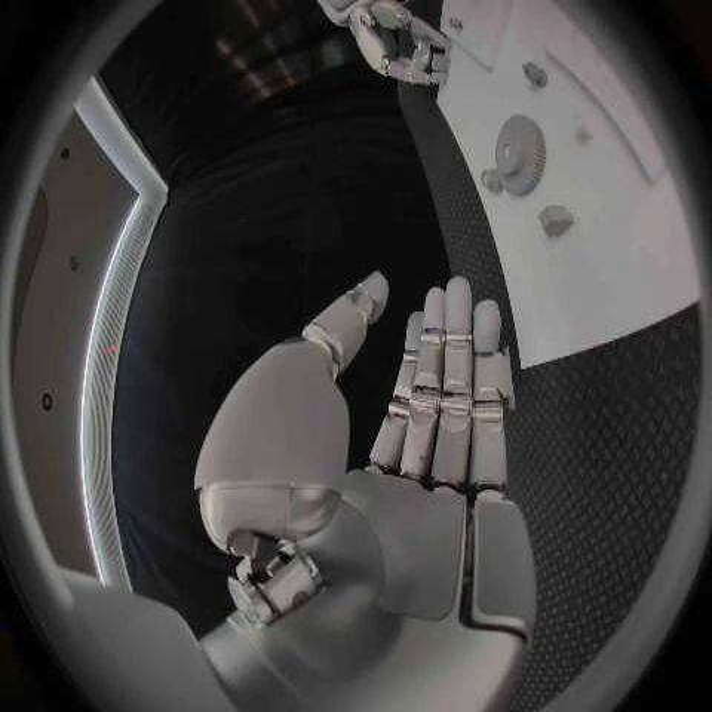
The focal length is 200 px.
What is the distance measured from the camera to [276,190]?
2.899 ft

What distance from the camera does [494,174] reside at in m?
0.144

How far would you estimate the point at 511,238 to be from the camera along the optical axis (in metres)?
0.156

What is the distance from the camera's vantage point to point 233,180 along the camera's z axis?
0.944 metres

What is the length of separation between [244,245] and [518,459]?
1.104 meters

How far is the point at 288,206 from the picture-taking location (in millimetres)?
838

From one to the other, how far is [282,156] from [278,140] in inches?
7.82

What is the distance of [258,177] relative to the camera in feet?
3.033

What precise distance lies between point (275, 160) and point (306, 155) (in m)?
0.208

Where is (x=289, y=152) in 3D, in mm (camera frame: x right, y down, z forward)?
(-417, -984, 930)

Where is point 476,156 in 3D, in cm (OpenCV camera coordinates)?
(15.1, -20.5, 18.2)

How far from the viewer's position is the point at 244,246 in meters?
0.815

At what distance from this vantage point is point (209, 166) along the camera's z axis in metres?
1.007
